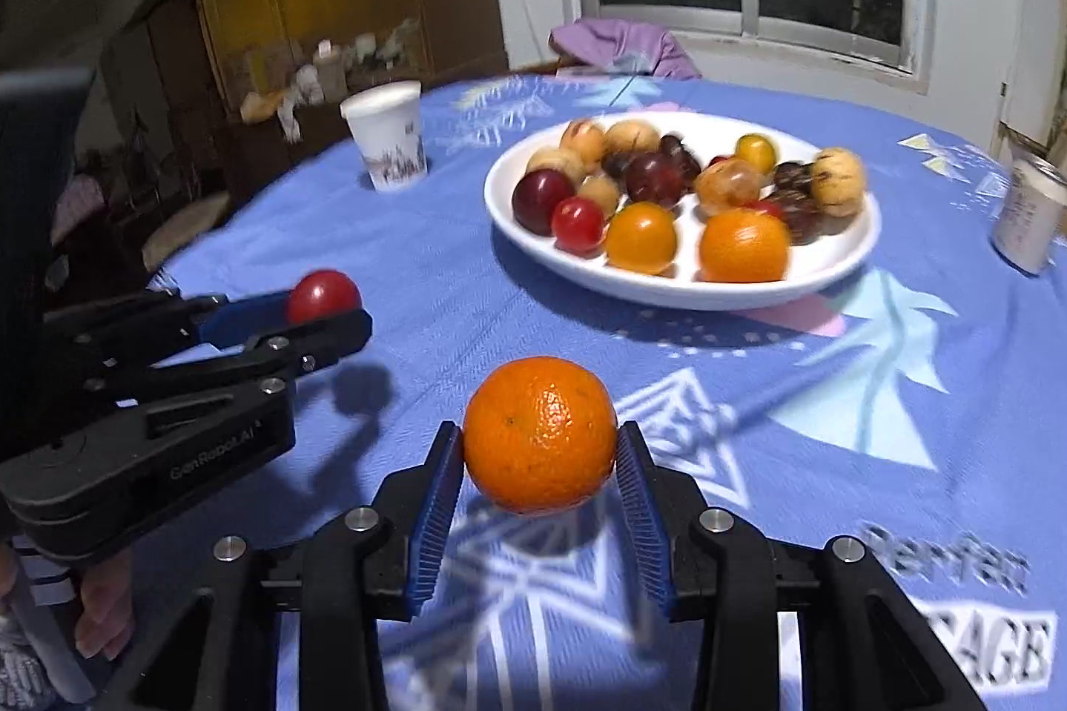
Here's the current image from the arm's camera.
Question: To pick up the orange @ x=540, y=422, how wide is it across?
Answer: 4.0 centimeters

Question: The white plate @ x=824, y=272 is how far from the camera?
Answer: 17.9 centimeters

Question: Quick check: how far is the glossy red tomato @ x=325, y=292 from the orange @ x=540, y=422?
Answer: 10.3 centimeters

